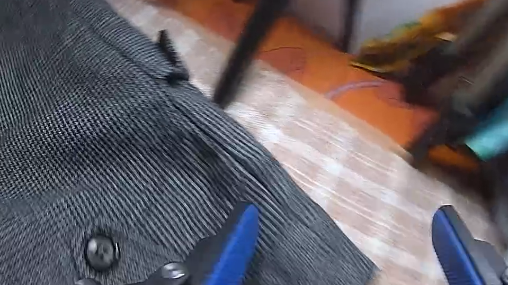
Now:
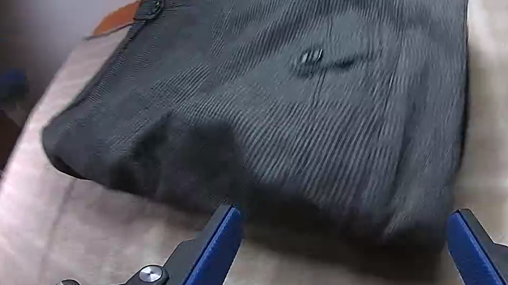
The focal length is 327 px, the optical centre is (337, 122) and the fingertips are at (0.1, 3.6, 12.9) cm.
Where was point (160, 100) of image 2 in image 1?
out of view
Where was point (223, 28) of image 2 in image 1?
[48, 64]
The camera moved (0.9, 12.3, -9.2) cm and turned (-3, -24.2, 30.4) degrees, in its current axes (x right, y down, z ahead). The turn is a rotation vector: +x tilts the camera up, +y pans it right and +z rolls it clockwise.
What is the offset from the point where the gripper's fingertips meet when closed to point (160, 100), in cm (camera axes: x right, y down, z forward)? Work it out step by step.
Same point in image 1: out of view, so can't triangulate
Estimated depth ≈ 23.8 cm
Right of the camera ≈ -14.4 cm
Down from the camera ≈ -1.8 cm
From the fingertips = (right, down, depth) − fingertips = (-14.4, -1.8, 23.8) − (0.1, 3.6, 12.9) = (-14.5, -5.4, 10.9) cm
Is that point where the fingertips would close? no
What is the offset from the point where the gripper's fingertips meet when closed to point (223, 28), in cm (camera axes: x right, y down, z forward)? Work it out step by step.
Same point in image 1: (48, 64)
Lens distortion: too large to triangulate
Estimated depth ≈ 27.4 cm
Right of the camera ≈ -10.3 cm
Down from the camera ≈ -8.5 cm
From the fingertips = (right, down, depth) − fingertips = (-10.3, -8.5, 27.4) − (0.1, 3.6, 12.9) = (-10.4, -12.1, 14.5) cm
Is that point where the fingertips would close? no
